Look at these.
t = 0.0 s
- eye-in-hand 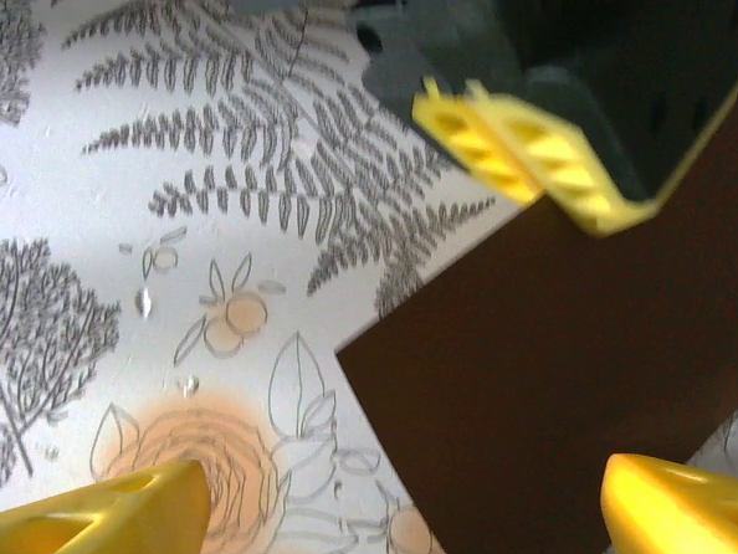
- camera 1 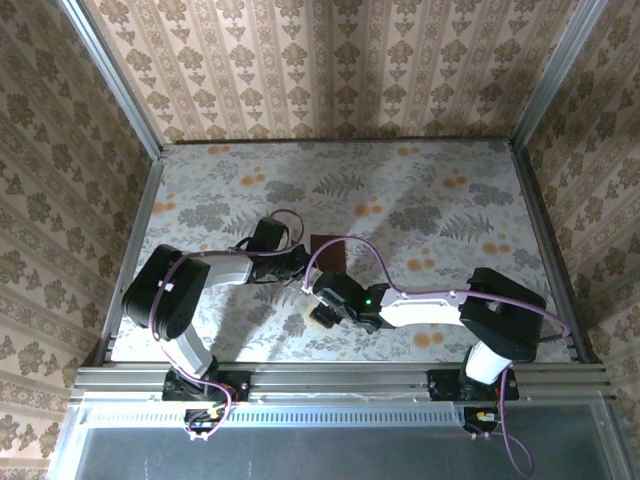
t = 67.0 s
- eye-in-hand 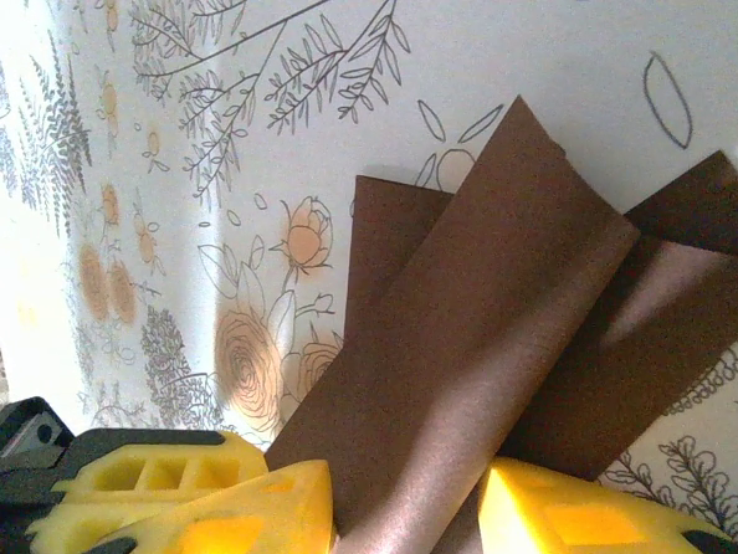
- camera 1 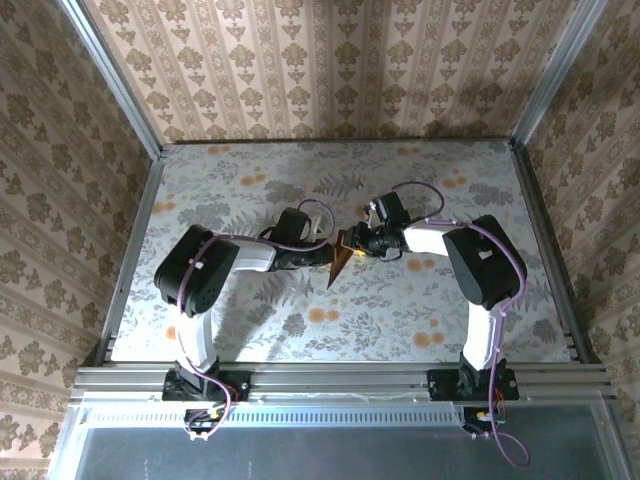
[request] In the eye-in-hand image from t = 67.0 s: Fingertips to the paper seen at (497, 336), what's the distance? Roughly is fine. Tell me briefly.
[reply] 4 cm in a straight line.
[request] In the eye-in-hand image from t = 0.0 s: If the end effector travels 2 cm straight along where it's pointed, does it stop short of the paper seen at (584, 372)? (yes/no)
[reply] Yes.
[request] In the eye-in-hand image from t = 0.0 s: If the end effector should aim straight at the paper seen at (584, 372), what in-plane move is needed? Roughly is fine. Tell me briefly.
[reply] 5 cm to the right and 0 cm up, roughly.
